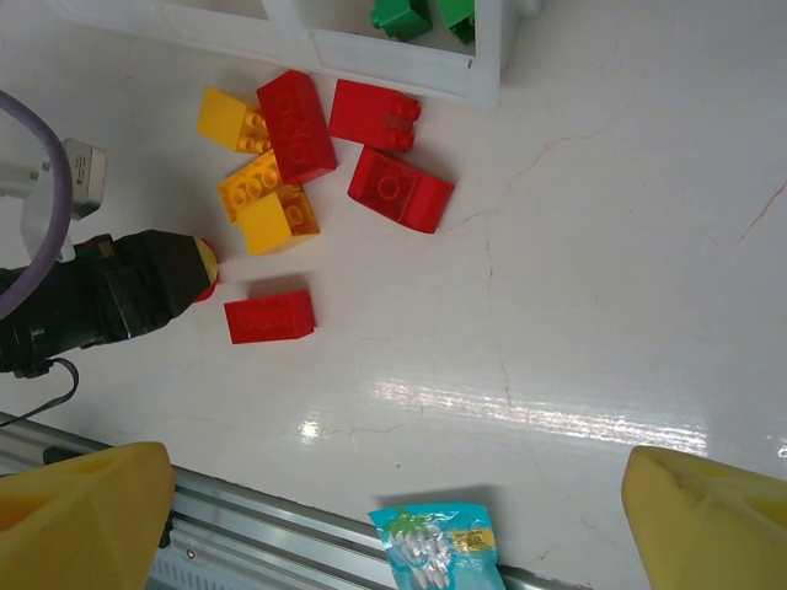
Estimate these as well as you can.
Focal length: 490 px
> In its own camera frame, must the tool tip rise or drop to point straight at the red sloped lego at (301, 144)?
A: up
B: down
A
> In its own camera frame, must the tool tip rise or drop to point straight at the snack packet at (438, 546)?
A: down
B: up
A
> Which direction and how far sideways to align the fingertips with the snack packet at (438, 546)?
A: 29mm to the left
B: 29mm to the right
B
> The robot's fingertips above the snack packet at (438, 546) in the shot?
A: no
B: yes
B
